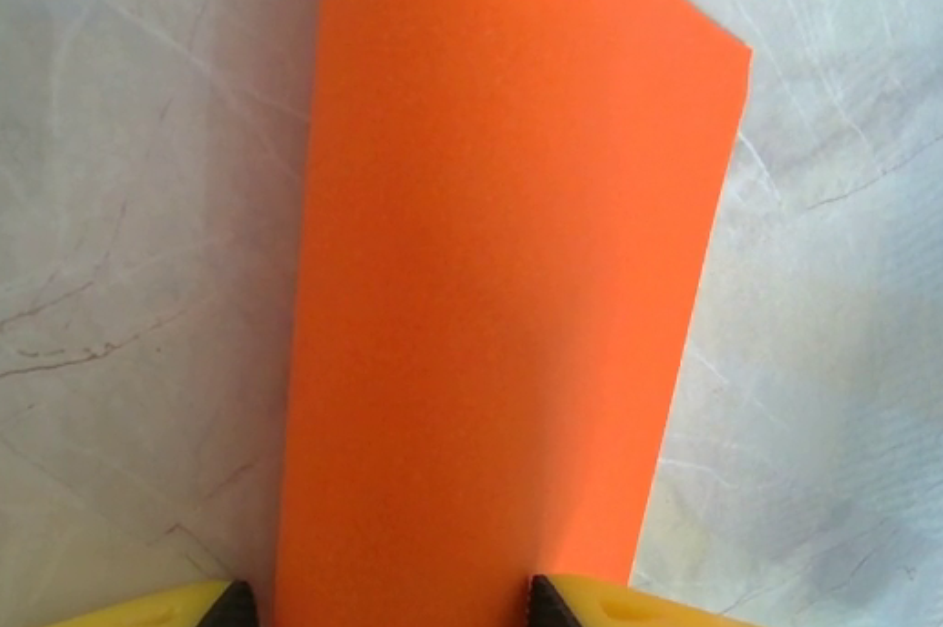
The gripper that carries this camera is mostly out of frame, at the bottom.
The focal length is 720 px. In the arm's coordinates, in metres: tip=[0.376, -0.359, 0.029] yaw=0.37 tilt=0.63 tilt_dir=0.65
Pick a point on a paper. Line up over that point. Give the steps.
Paper: pixel (498, 301)
Going straight down, the gripper lands at: (384, 610)
Gap right in the picture ≈ 0.016 m
Gap up in the picture ≈ 0.040 m
Picture right, in the arm's axes = (cos(yaw), sin(yaw)) = (cos(0.37), sin(0.37)) = (0.932, 0.362)
Picture up, in the arm's axes = (-sin(yaw), cos(yaw)) = (-0.362, 0.932)
Move = gap right × picture right + gap up × picture up = 0.016 × (0.932, 0.362) + 0.040 × (-0.362, 0.932) = (0.000, 0.043) m
New position = tip + move = (0.376, -0.359) + (0.000, 0.043) = (0.376, -0.316) m
Length of the move = √(0.000² + 0.043²) = 0.043 m
Lined up already (within 0.02 m)? 0.043 ≥ 0.02, so no
